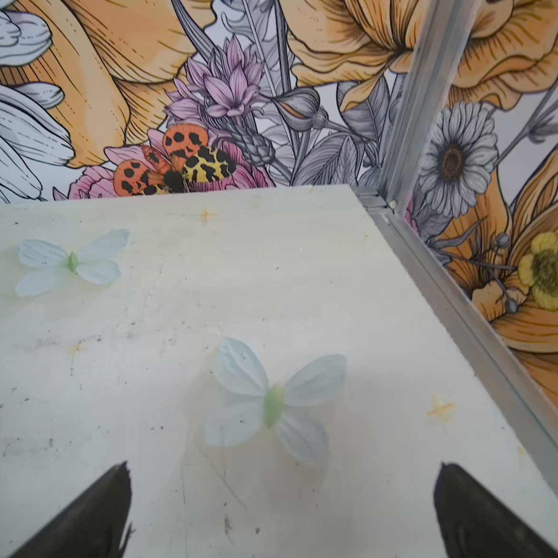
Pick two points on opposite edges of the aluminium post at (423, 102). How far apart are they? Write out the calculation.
Physical size ≈ 5.0 cm
Opposite edges: (403, 95), (442, 109)
Apparent size = √((442 - 403)² + (109 - 95)²) = 41 px
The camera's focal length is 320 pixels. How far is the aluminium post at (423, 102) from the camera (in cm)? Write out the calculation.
Distance = focal length × physical size / apparent size = 320 × 5.0 / 41 = 39.0 cm
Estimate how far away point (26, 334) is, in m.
0.258
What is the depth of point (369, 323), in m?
0.282
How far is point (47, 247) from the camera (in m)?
0.327
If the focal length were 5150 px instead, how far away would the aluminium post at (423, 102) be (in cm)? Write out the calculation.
Distance = focal length × physical size / apparent size = 5150 × 5.0 / 41 = 628.0 cm
